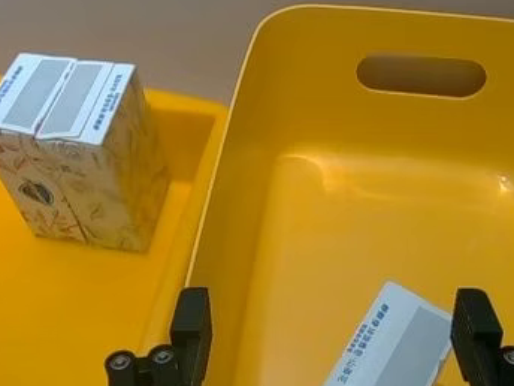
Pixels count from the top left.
Looking at the picture, what's the actual width of the white box @ (96, 138)? Round it.

Approximately 7 centimeters

